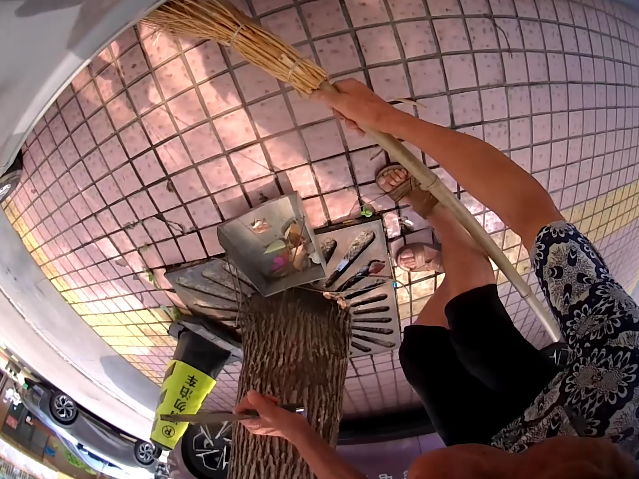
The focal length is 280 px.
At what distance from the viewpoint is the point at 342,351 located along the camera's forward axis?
914 mm

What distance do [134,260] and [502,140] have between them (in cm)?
140.7

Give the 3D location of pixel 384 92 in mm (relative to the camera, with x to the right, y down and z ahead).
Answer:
(174, -376, 633)

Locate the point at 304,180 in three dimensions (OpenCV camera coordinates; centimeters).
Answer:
(-4.2, -16.9, 78.4)

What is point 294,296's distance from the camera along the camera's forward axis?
0.971 meters

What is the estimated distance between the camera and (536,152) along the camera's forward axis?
2.314 ft

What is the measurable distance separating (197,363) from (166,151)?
2.715 feet

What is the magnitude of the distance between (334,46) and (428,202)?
1.587ft

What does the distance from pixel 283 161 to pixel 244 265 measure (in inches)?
14.10

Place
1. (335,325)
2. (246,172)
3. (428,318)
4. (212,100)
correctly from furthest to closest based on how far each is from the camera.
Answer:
(335,325) > (246,172) > (212,100) > (428,318)

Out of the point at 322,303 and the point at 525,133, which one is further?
the point at 322,303

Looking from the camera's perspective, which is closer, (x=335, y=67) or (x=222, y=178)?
(x=335, y=67)

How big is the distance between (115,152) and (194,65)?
39.5 cm

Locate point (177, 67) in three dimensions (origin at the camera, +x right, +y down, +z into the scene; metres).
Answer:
(-0.373, -0.458, 0.568)

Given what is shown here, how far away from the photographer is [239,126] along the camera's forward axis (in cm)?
68.0

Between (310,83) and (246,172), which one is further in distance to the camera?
(246,172)

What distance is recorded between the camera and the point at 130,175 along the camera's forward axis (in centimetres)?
73.8

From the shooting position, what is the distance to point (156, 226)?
863 millimetres

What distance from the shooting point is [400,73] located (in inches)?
23.84

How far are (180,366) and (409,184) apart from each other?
3.505 ft

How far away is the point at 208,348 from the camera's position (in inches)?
40.78

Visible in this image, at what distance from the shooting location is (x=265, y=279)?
915 millimetres

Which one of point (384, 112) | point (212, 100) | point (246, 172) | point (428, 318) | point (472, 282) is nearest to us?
point (384, 112)
